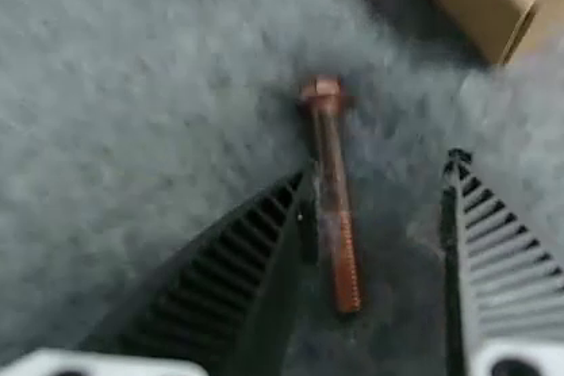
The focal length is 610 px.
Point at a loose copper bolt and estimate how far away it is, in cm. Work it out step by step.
Position in the image: (332, 225)
Edges: (321, 76), (360, 308)
Span in the image = sqrt((360 - 321)**2 + (308 - 76)**2) = 235 px
True span ~ 7.6 cm
Depth = focal length * true span / span in the image = 610 * 7.6 / 235 = 19.7 cm
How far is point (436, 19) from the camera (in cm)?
23.7
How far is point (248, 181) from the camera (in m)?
0.203
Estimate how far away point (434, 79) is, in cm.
22.5
